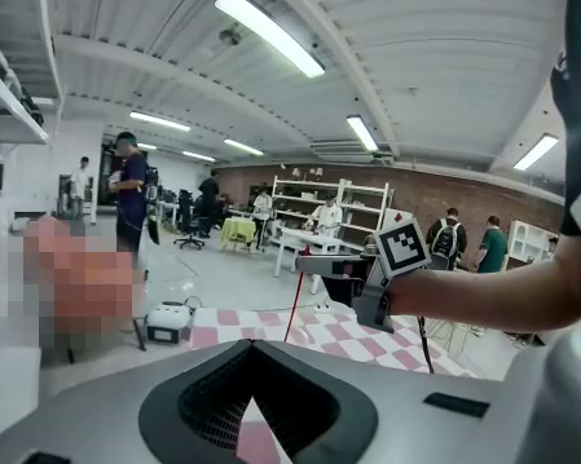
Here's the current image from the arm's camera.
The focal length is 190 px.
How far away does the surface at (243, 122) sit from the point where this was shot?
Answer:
approx. 4.10 m
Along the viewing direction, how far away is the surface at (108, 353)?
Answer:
approx. 0.84 m
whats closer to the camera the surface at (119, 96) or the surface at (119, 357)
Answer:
the surface at (119, 357)
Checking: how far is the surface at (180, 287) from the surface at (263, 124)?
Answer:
approx. 3.84 m
